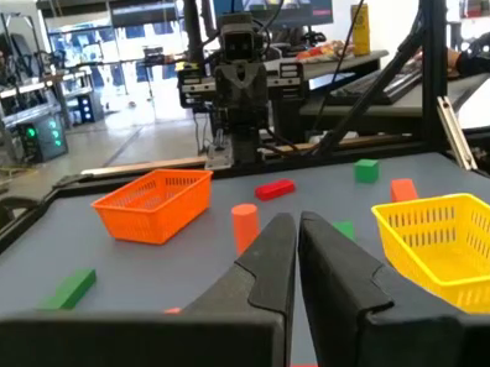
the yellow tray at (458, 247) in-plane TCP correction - 8.2 inches to the right, then 6.9 inches down
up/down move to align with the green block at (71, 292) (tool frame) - 8.4 inches down
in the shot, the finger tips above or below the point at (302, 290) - above
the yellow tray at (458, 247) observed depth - 17.1 inches
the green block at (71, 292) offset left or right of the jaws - 8.2 inches to the left
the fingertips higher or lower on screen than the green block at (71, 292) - higher
